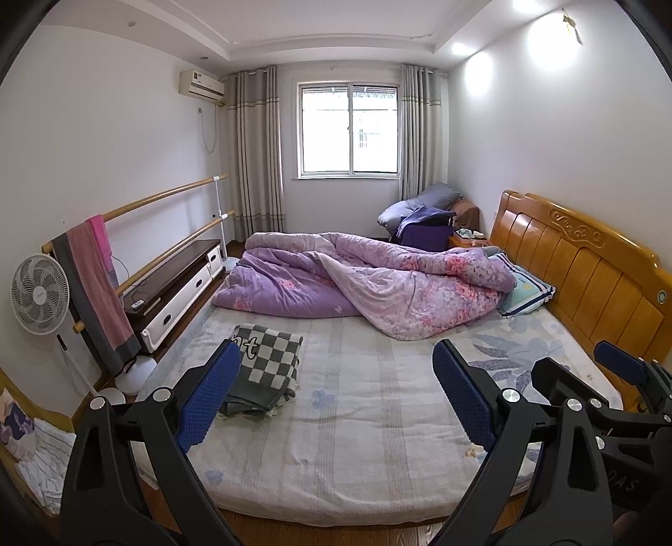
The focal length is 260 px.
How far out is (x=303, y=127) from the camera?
3220 mm

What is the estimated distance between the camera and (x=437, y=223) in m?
2.499

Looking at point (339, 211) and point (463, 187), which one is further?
point (339, 211)

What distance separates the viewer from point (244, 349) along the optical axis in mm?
823

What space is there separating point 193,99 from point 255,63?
3.098 ft

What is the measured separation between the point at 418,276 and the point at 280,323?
748mm

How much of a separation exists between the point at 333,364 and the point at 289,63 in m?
3.650

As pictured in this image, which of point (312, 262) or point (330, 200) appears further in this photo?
point (330, 200)

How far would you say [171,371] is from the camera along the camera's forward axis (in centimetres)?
85.0

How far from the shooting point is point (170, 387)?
30.54 inches

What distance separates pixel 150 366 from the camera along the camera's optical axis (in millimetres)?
1355

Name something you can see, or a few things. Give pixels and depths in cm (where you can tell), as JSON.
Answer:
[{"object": "wide bed", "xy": [336, 454], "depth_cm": 61.3}, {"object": "light blue pillow", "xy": [525, 294], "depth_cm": 119.4}, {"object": "crumpled purple floral quilt", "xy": [370, 286], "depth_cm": 129.1}, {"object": "folded grey-and-white checkered garment", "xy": [265, 370], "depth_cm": 78.0}, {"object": "carved wooden headboard", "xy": [588, 269]}]

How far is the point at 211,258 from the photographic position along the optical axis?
2498 mm

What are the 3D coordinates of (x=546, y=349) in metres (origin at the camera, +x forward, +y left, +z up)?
(0.893, -1.021, -0.382)

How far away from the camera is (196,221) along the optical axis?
2.750 m

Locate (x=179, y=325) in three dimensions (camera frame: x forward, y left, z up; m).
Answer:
(1.858, 1.328, -0.464)

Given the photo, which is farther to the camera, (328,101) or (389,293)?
(328,101)

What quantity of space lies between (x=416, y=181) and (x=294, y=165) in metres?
1.698
